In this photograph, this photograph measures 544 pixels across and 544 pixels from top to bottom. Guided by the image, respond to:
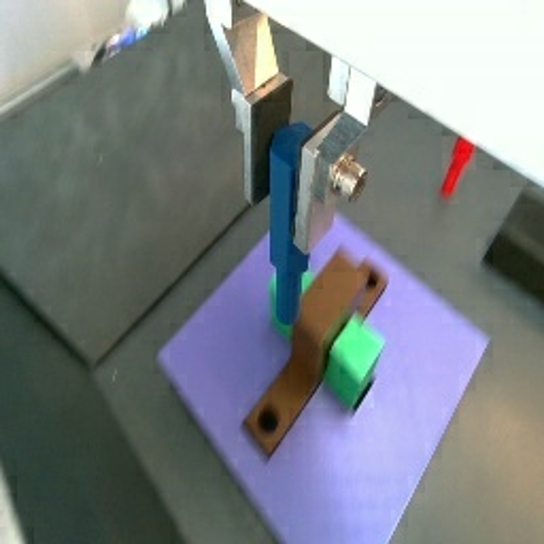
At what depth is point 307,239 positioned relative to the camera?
0.449 ft

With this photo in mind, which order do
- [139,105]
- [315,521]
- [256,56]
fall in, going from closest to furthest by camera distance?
[256,56] < [315,521] < [139,105]

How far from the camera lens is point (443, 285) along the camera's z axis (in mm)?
408

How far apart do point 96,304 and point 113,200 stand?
0.093m

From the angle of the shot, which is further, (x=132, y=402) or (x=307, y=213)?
(x=132, y=402)

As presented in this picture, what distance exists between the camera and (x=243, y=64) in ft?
0.398

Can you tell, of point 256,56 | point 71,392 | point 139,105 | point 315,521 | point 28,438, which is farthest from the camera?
point 139,105

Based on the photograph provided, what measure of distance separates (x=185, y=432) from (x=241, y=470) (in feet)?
0.306

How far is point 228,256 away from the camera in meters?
0.446

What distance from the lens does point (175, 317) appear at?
410mm

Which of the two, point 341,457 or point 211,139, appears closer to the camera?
point 341,457

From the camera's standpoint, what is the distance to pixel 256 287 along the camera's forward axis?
1.172 ft

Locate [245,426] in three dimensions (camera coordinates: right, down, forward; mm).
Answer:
(-18, 100, 292)

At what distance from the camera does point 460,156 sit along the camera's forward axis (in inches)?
16.81

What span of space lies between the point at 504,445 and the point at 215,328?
29.9 centimetres

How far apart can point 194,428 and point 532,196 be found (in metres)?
0.462

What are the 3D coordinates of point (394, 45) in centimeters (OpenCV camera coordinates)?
(2.8, -3.8, 7.3)

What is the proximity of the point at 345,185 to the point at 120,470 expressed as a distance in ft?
0.955

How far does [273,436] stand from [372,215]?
11.20 inches

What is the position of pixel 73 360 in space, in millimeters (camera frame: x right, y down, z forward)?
(-214, 72, 368)

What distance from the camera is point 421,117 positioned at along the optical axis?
55.1 cm

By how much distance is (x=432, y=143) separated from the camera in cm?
52.2

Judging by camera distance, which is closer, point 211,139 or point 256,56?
point 256,56
